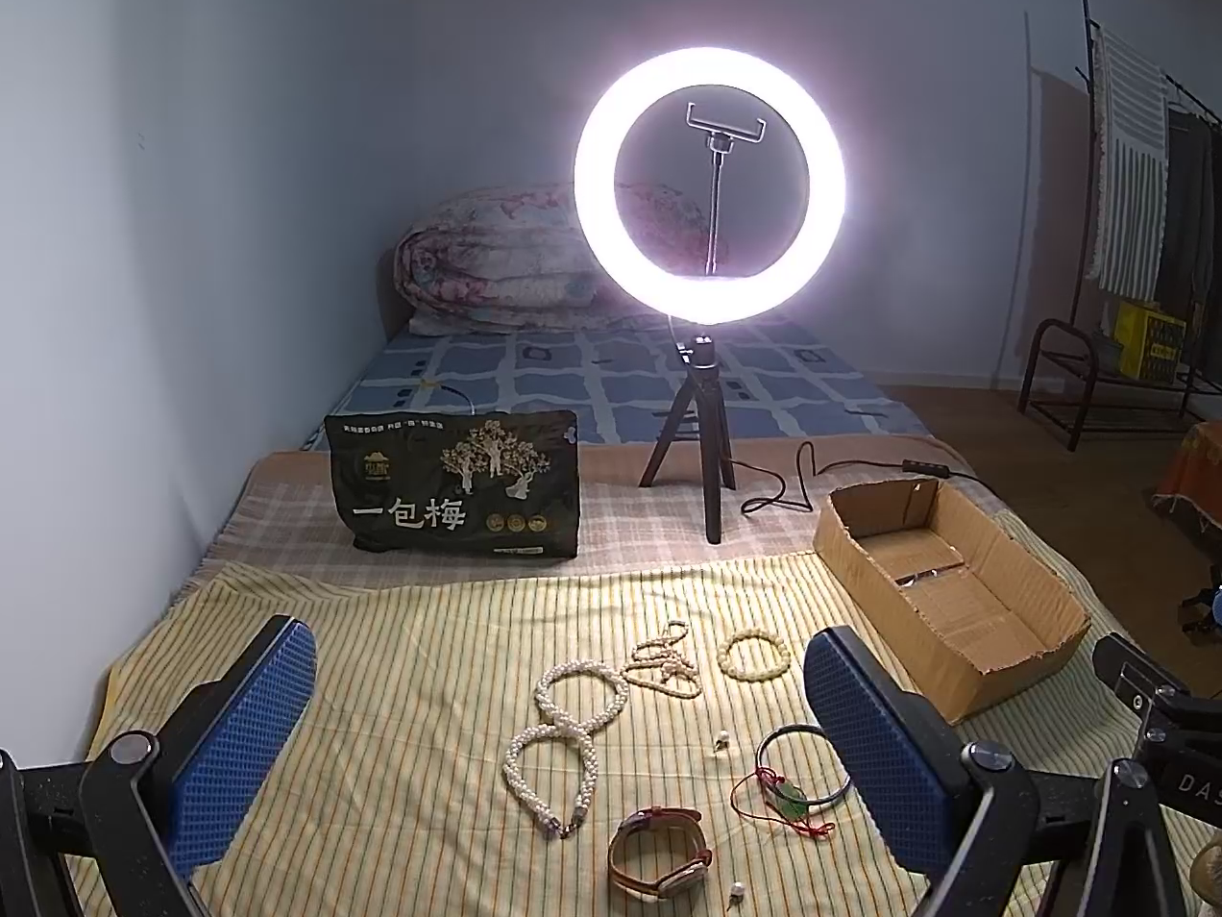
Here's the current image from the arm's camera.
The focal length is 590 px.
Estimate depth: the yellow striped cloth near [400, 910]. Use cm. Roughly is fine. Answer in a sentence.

The yellow striped cloth near [400, 910] lies at roughly 26 cm from the camera.

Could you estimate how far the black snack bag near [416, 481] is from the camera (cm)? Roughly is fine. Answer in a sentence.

The depth of the black snack bag near [416, 481] is 55 cm.

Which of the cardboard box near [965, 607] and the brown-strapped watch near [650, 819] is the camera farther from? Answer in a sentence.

Of the cardboard box near [965, 607] and the brown-strapped watch near [650, 819], the one with the larger depth is the cardboard box.

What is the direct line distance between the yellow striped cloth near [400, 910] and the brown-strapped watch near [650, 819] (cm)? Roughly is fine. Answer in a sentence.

The real-world distance between the yellow striped cloth near [400, 910] and the brown-strapped watch near [650, 819] is approximately 16 cm.

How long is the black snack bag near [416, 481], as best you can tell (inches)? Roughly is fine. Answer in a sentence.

The physical length of the black snack bag near [416, 481] comes to roughly 9 in.

